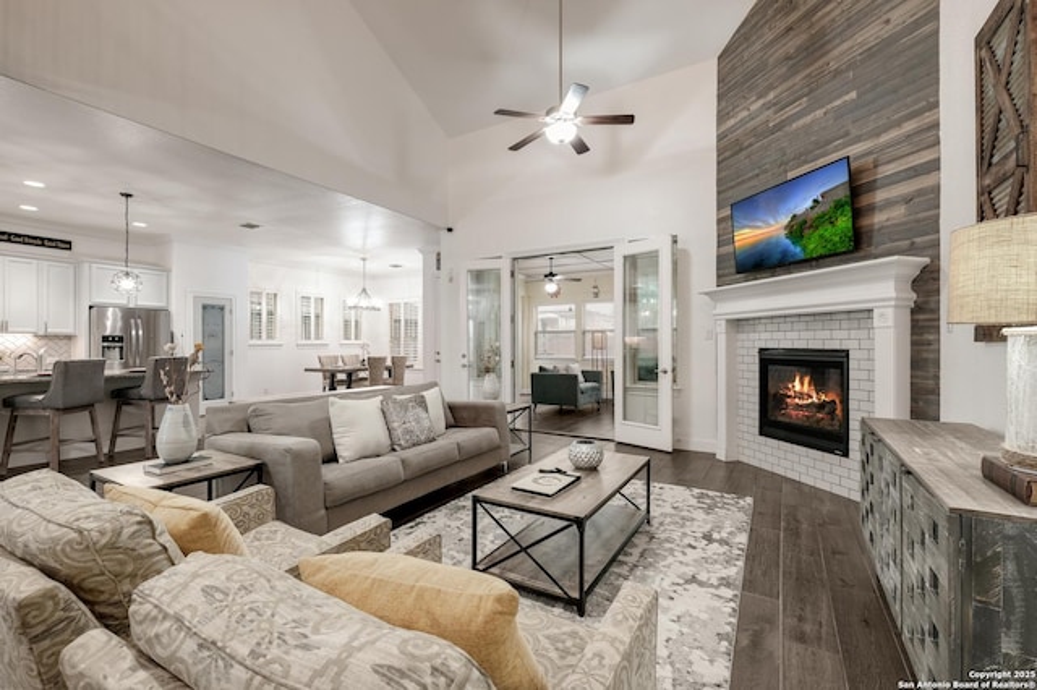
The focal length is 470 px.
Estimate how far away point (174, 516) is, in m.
1.057
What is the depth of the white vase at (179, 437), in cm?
230.8
